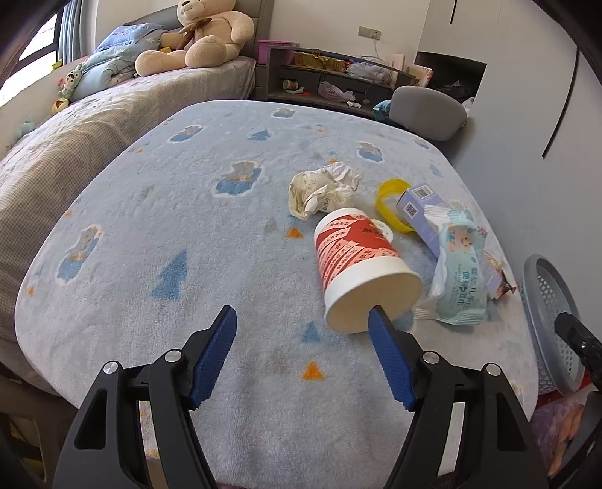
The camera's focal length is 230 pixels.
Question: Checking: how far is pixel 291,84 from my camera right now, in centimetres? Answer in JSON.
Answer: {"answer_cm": 115.4}

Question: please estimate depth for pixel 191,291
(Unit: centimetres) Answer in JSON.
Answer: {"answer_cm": 17.3}

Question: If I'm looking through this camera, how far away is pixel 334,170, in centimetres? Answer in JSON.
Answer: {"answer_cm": 24.2}

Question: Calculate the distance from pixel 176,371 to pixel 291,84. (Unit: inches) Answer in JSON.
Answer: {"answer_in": 61.4}

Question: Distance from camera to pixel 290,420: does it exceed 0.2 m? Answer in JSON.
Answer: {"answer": false}

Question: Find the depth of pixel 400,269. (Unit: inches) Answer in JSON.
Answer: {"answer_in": 5.1}

